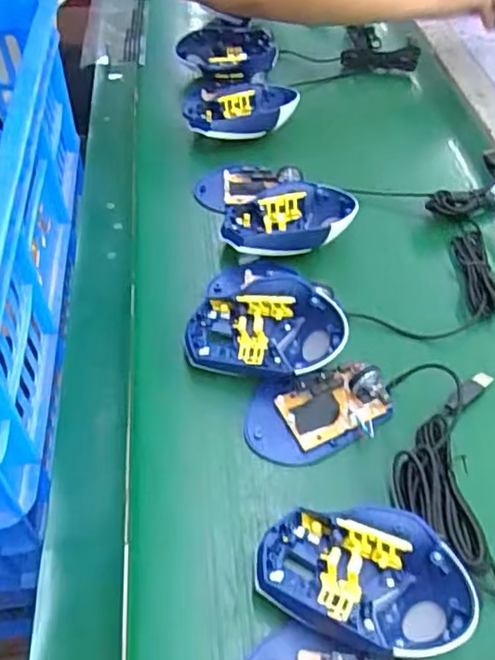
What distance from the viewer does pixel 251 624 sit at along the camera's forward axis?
372 millimetres

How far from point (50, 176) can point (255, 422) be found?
29.6 cm

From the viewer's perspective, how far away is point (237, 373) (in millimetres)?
465

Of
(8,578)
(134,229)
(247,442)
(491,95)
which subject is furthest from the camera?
(491,95)

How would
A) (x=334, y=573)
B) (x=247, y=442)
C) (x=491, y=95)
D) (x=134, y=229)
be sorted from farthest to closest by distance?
(x=491, y=95) → (x=134, y=229) → (x=247, y=442) → (x=334, y=573)

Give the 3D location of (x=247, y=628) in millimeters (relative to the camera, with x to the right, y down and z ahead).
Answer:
(1, 171, 371)

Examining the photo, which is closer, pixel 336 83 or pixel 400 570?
pixel 400 570

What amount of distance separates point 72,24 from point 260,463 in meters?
1.232

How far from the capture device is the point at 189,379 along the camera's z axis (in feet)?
1.530

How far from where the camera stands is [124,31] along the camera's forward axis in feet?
2.654

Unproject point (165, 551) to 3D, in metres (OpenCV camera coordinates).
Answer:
(-0.051, 0.138, 0.402)

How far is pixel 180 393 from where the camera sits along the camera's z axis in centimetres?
46.3

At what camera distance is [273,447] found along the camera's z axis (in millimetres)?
439

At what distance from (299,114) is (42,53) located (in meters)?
0.368

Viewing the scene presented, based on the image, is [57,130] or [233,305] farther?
[57,130]

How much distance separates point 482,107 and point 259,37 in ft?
0.921

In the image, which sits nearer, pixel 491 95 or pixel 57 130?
pixel 57 130

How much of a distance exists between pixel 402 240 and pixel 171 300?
24.3cm

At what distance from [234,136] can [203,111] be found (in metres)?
0.050

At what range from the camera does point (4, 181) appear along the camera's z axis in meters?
0.387

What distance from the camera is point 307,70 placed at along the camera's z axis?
0.757m

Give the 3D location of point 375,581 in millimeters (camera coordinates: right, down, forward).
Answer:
(76, 147, 374)

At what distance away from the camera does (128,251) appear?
558mm
